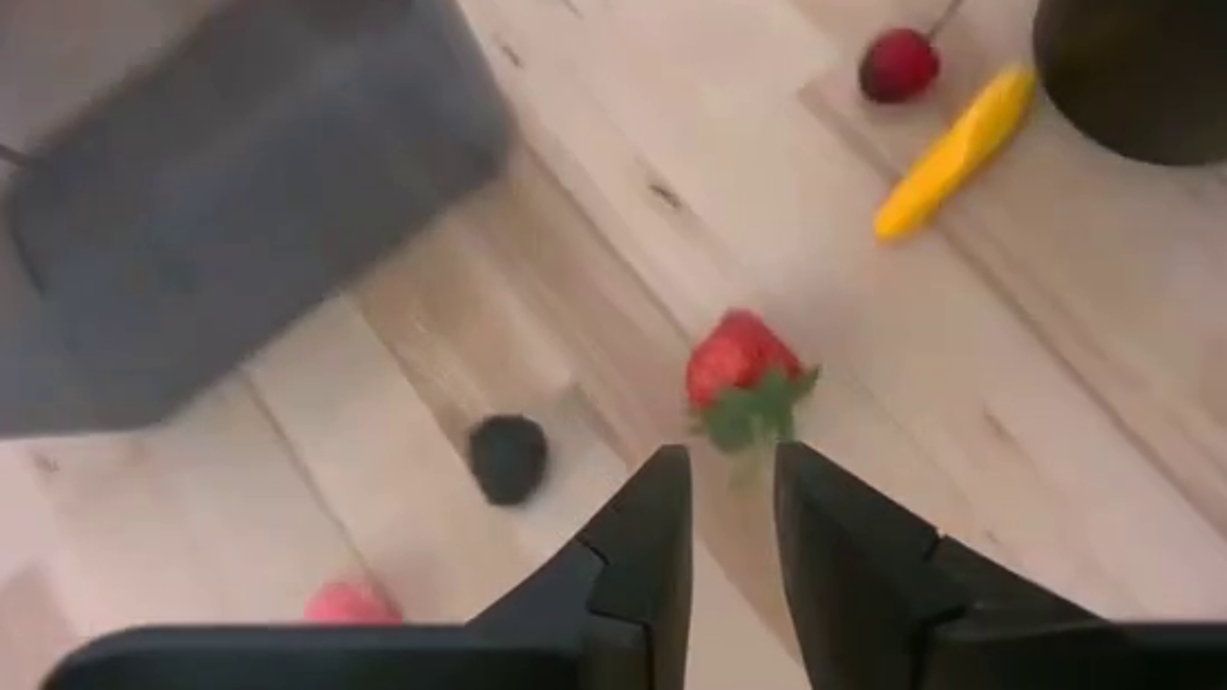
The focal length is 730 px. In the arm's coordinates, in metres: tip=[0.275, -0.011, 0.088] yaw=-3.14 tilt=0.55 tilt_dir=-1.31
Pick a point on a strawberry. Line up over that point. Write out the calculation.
Strawberry: at (743, 369)
Where the gripper would land: (756, 470)
Offset right in the picture ≈ -0.002 m
Offset up in the picture ≈ 0.026 m
Picture right, in the arm's axes = (cos(yaw), sin(yaw)) = (cos(-3.14), sin(-3.14)) = (-1.000, -0.002)
Picture up, in the arm's axes = (-sin(yaw), cos(yaw)) = (0.002, -1.000)
Move = offset right × picture right + offset up × picture up = -0.002 × (-1.000, -0.002) + 0.026 × (0.002, -1.000) = (0.002, -0.026) m
Target = tip + move = (0.275, -0.011) + (0.002, -0.026) = (0.277, -0.037) m
Distance to move = √(0.002² + (-0.026)²) = 0.026 m
Lined up to begin with (within 0.02 m)? 0.026 ≥ 0.02, so no
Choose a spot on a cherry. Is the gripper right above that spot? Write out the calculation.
Cherry: at (899, 63)
Where the gripper would land: (756, 470)
Offset right in the picture ≈ 0.045 m
Offset up in the picture ≈ 0.119 m
Picture right, in the arm's axes = (cos(yaw), sin(yaw)) = (cos(-3.14), sin(-3.14)) = (-1.000, -0.002)
Picture up, in the arm's axes = (-sin(yaw), cos(yaw)) = (0.002, -1.000)
Move = offset right × picture right + offset up × picture up = 0.045 × (-1.000, -0.002) + 0.119 × (0.002, -1.000) = (-0.045, -0.119) m
Target = tip + move = (0.275, -0.011) + (-0.045, -0.119) = (0.230, -0.130) m
Distance to move = √((-0.045)² + (-0.119)²) = 0.127 m
Lined up (within 0.02 m)? 0.127 ≥ 0.02, so no
